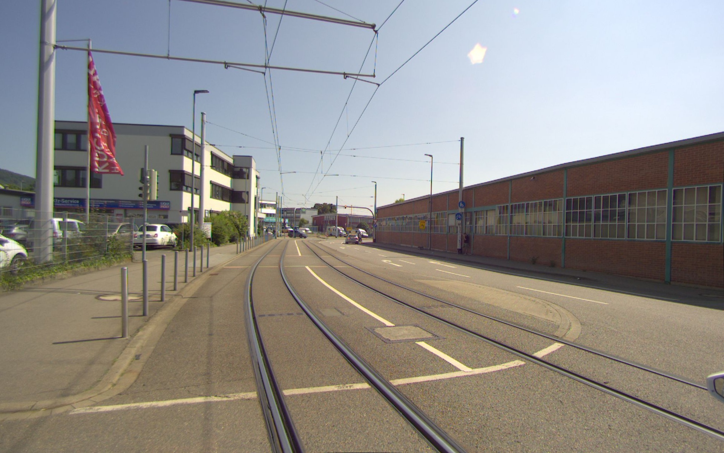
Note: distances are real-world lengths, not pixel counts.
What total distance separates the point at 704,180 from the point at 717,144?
4.12 ft

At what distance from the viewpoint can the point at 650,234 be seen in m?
15.1

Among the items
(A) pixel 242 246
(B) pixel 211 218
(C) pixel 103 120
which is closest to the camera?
(C) pixel 103 120

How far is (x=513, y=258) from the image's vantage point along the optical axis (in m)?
23.1

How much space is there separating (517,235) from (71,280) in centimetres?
2188

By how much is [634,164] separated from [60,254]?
2058cm

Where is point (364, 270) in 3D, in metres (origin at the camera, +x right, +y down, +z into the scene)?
(-0.01, 1.50, 13.99)

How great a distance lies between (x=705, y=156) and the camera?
13397mm

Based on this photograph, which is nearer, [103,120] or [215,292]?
[215,292]

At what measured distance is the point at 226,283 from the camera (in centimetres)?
1023

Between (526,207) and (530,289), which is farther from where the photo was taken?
(526,207)

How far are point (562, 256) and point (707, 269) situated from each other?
21.1 feet

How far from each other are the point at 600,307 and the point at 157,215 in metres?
39.3

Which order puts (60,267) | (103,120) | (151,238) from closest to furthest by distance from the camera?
(60,267)
(103,120)
(151,238)

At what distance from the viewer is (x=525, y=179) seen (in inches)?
889

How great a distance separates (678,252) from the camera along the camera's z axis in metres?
14.2

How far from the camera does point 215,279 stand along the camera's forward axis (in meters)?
11.0

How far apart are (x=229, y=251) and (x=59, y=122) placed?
29.0m

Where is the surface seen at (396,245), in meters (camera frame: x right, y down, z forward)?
(3.53, 1.71, 41.19)

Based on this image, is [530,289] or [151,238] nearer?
[530,289]

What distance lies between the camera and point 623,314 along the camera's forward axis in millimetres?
7540

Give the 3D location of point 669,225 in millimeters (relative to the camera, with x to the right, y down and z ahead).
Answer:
(11999, -123, 14615)

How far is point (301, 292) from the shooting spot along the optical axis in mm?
8919
